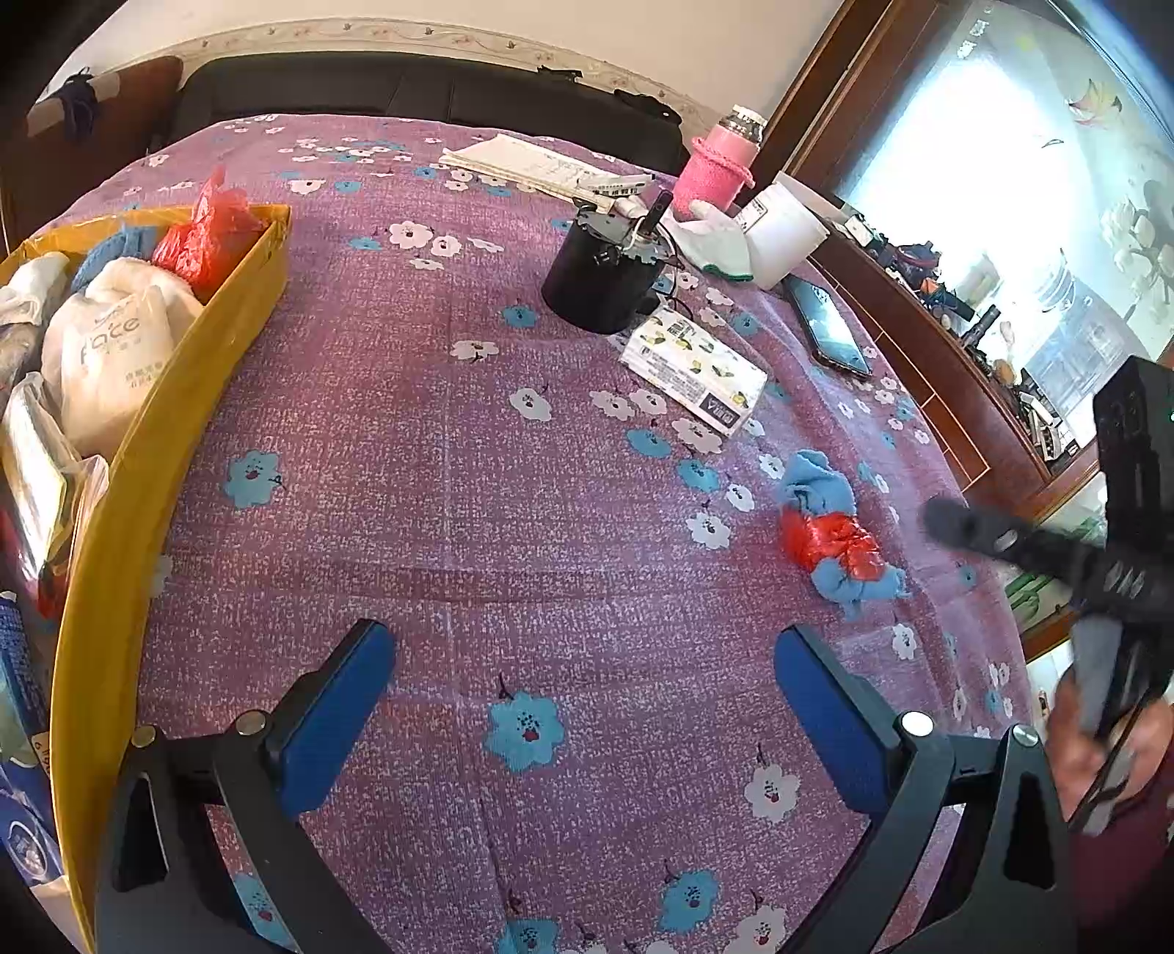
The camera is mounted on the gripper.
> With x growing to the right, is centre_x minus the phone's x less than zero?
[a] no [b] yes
b
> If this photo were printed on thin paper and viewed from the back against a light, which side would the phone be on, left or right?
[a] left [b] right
a
